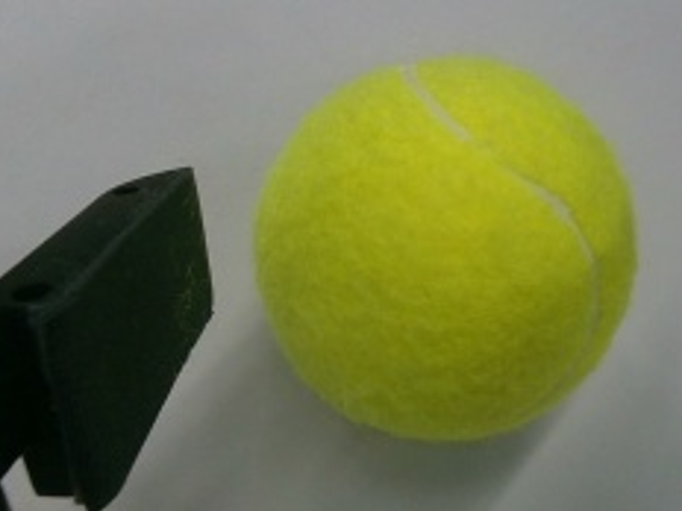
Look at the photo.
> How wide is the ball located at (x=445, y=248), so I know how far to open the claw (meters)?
The width across the ball located at (x=445, y=248) works out to 0.060 m.
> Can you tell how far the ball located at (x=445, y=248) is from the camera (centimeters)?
The estimated depth of the ball located at (x=445, y=248) from the camera is 8.5 cm.
